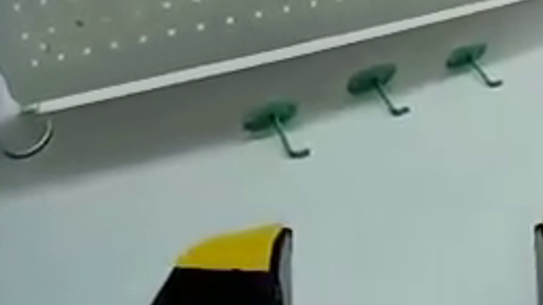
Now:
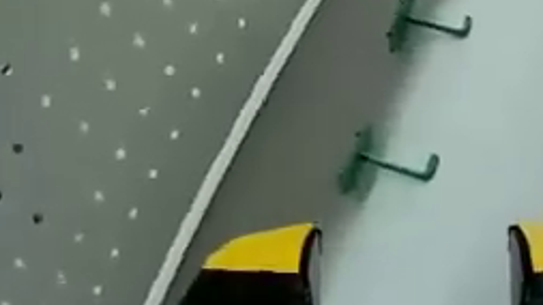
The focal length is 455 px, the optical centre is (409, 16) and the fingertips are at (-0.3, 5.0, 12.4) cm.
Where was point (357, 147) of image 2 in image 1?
[278, 112]
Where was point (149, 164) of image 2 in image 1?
[174, 26]
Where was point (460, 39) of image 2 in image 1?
[392, 115]
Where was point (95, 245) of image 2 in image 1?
[107, 32]
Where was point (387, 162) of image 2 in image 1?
[283, 133]
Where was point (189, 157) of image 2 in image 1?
[196, 47]
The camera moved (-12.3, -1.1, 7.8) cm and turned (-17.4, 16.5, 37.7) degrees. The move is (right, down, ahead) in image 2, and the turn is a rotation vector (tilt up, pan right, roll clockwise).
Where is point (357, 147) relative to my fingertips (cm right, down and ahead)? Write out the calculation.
Same point in image 1: (278, 112)
Lens distortion: small
Without the rotation = (278, 112) rotated by (17.4, -16.5, -37.7) degrees = (190, 92)
Shift in x = 190 - 357 = -167 px
Pixels from centre = 190 - 409 = -219 px
Depth = (focal length * move right - pixels from centre * move ahead) / shift = (455 * (-12.3) - (-219) * 7.8) / (-167) = (-5596.5 - (-1708.2)) / (-167) = -3888.3 / (-167) = 23.3 cm
Right of the camera: about -2.8 cm
Down from the camera: about 7.0 cm
Offset = (right, down, depth) - fingertips = (-2.8, 7.0, 23.3) - (-0.3, 5.0, 12.4) = (-2.5, 2.0, 10.9) cm
Between the fingers? no
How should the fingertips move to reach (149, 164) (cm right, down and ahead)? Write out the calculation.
Same point in image 1: (174, 26)
Lens distortion: too large to triangulate
Depth: about 20.3 cm
Right of the camera: about -13.8 cm
Down from the camera: about 7.8 cm
Offset = (right, down, depth) - fingertips = (-13.8, 7.8, 20.3) - (-0.3, 5.0, 12.4) = (-13.5, 2.8, 7.9) cm
Between the fingers? no
